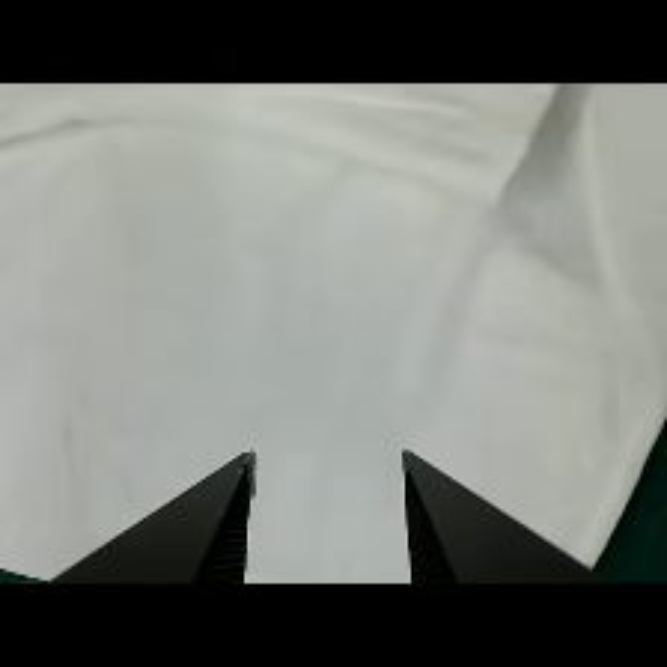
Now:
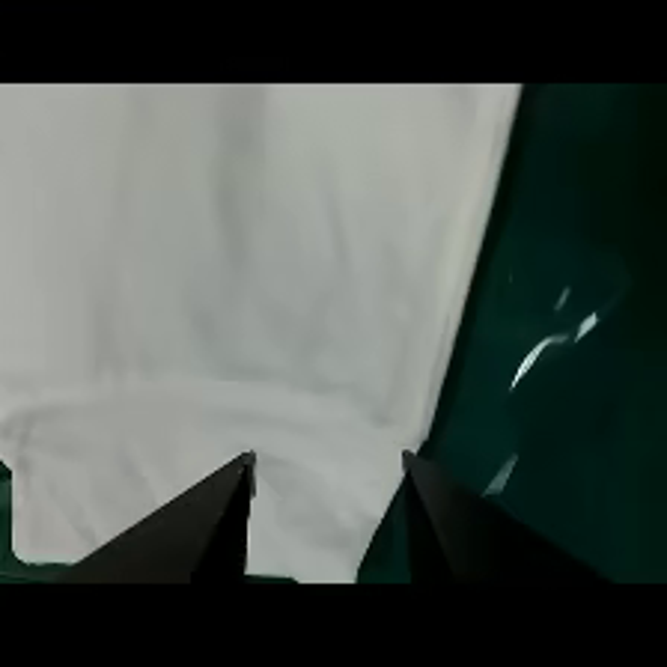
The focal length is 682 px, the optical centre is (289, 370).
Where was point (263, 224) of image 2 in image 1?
hidden
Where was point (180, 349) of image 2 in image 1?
[294, 562]
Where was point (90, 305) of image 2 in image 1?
hidden
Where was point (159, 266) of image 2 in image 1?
[302, 491]
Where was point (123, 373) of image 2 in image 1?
hidden
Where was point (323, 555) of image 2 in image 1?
out of view
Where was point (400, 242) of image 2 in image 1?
hidden
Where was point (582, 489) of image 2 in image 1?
out of view
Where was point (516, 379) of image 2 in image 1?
out of view
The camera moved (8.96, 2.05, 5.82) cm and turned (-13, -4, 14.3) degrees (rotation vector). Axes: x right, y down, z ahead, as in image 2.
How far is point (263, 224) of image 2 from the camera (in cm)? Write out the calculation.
Match in image 1: hidden, so can't triangulate
Estimated depth ≈ 25.5 cm
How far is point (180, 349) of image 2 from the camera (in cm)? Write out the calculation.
Match in image 1: (294, 562)
Lens distortion: small
Corrected for the turn = (294, 562) rotated by (13, 4, -14.3) degrees = (367, 392)
Shift in x = 367 − 180 = 187 px
Pixels from centre = 367 − 289 = 78 px
Depth = (focal length × move right − pixels from centre × move ahead) / shift = (682 × 8.96 − 78 × 5.82) / 187 = (6110.72 − 453.96) / 187 = 5656.76 / 187 = 30.3 cm
